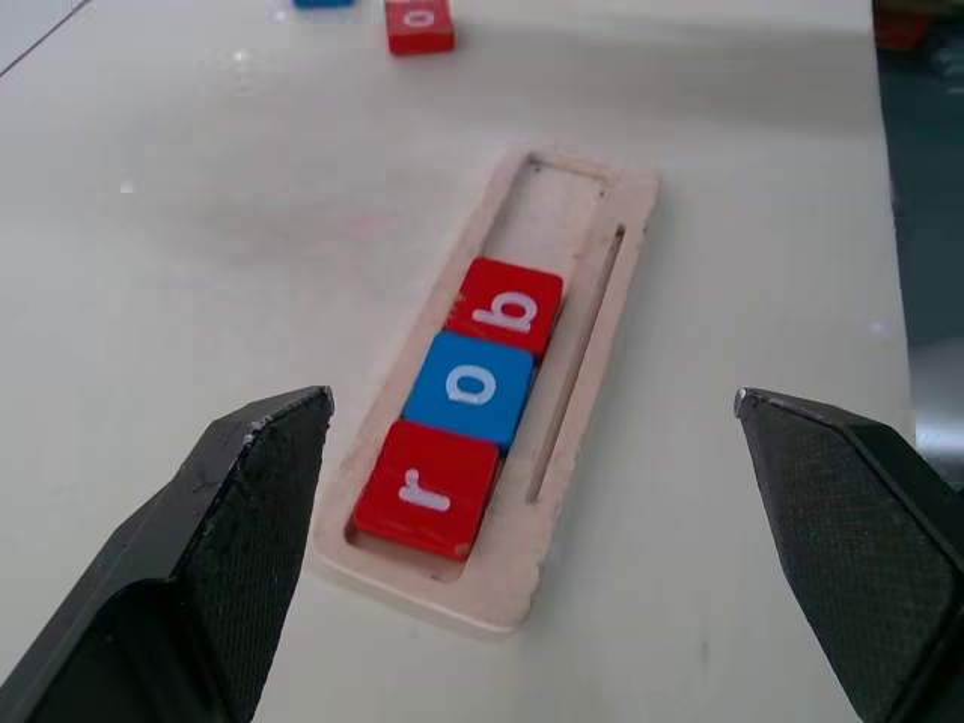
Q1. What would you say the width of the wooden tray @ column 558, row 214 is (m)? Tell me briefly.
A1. I'd say 0.059 m.

